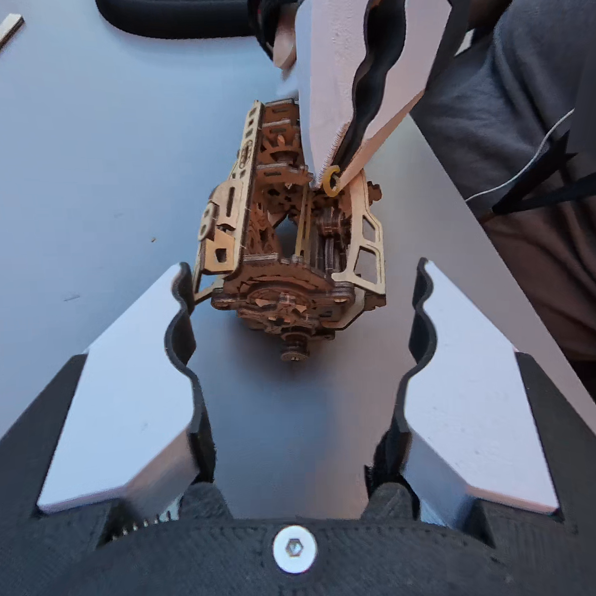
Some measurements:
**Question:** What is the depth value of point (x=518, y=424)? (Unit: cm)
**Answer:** Maybe 7.0 cm.

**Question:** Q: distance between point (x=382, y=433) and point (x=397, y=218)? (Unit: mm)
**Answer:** Around 128 mm, point to point.

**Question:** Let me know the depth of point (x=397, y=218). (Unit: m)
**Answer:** Roughly 0.227 m from the viewpoint.

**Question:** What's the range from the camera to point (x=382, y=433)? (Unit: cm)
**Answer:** 17.0 cm.

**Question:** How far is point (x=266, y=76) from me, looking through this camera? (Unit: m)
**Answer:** Its depth is about 0.268 m.

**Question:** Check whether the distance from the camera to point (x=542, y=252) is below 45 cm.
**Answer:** Yes

